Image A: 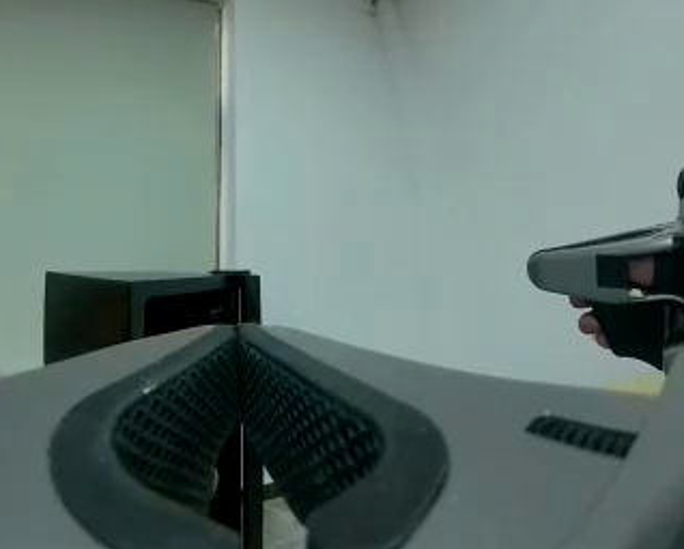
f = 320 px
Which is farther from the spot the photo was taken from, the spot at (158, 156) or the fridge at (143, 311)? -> the spot at (158, 156)
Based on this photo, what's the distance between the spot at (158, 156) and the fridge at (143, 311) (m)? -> 1.08 m
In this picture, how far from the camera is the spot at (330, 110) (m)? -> 1.73 m
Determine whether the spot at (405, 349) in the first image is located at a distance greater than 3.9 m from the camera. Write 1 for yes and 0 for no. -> 0
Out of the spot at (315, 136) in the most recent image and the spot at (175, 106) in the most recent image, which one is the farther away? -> the spot at (315, 136) in the most recent image
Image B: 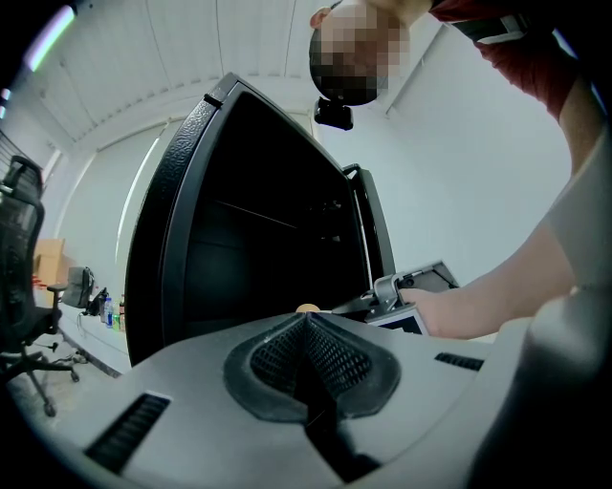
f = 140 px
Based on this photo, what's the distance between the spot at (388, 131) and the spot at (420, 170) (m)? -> 0.56 m
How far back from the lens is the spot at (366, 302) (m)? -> 0.21 m
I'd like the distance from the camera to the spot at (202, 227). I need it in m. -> 0.37 m
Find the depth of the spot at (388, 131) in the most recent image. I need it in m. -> 1.21 m
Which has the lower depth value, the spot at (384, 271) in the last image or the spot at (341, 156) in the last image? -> the spot at (384, 271) in the last image
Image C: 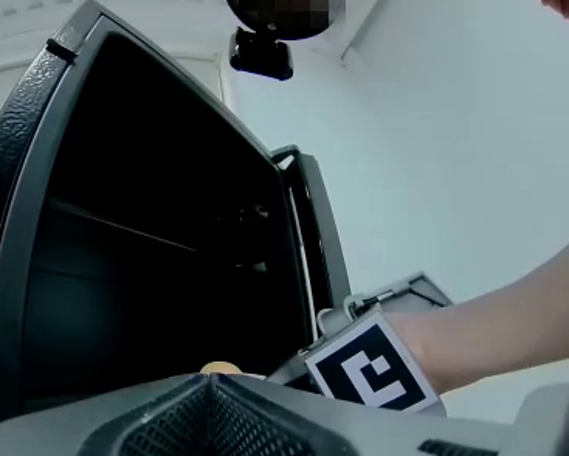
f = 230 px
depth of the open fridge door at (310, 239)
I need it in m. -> 0.40 m
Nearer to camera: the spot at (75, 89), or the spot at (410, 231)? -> the spot at (75, 89)
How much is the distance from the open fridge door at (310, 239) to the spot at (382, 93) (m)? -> 1.89 m
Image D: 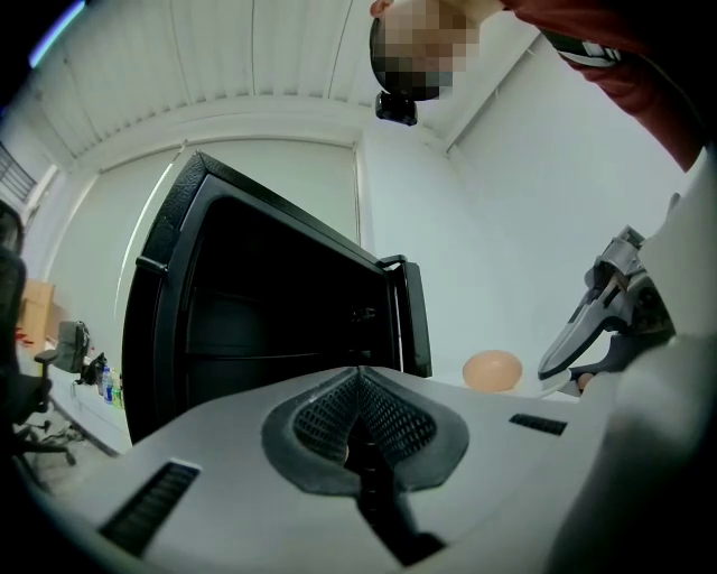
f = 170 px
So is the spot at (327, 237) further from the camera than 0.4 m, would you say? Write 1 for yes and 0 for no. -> 0
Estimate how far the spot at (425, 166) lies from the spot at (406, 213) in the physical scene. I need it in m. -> 0.65 m
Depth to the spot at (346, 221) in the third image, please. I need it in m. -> 1.16 m
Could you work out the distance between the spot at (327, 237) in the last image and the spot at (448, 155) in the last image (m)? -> 2.08 m
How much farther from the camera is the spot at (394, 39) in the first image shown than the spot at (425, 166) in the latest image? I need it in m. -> 0.68 m
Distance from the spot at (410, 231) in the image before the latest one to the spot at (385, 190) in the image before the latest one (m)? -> 0.26 m
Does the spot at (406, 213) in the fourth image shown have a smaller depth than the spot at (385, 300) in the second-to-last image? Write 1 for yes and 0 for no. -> 0
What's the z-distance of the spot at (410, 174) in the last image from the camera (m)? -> 1.19 m
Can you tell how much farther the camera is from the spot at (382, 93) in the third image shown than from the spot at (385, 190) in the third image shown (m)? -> 0.43 m
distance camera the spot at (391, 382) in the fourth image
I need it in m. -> 0.08 m
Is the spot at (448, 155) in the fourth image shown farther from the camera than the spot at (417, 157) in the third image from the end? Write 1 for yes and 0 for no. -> 1
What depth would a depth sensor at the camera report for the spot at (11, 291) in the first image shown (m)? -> 1.01 m
